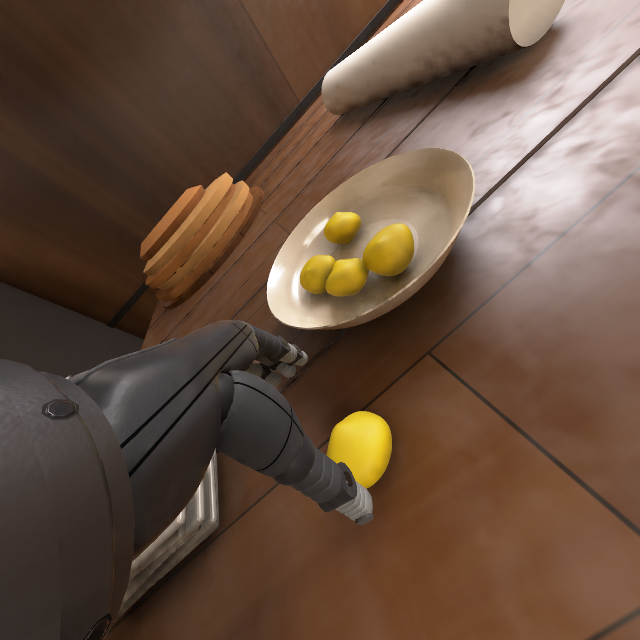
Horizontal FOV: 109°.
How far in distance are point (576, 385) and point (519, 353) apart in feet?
0.102

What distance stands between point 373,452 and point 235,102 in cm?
168.4

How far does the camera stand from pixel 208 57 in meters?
1.074

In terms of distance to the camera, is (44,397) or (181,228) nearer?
(44,397)

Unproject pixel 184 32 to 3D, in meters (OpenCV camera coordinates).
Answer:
(-0.607, -1.287, 1.010)

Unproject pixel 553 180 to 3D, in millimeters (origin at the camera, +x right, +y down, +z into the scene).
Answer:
(213, -127, 205)

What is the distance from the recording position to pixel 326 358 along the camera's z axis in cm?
26.1

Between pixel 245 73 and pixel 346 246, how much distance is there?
4.794 feet

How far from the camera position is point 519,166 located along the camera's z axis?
23.2 cm

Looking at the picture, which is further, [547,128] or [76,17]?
[76,17]

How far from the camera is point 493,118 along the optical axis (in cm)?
29.7

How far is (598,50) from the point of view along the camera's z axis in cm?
25.0

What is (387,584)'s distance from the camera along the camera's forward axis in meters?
0.139

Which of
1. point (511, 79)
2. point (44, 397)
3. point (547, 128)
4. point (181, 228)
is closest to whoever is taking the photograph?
point (44, 397)

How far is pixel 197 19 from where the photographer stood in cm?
100.5

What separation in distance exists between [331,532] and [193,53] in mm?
1760

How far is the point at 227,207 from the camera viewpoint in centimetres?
75.4

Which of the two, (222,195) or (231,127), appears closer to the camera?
(222,195)

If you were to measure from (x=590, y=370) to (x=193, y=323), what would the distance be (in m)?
0.690

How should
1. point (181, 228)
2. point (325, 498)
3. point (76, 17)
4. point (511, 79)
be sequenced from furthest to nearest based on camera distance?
point (76, 17) → point (181, 228) → point (511, 79) → point (325, 498)

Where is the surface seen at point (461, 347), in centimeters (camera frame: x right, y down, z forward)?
(11.4, 2.2, 18.1)

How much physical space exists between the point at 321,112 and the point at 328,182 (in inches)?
30.66

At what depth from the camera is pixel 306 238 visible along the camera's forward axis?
37.2 cm
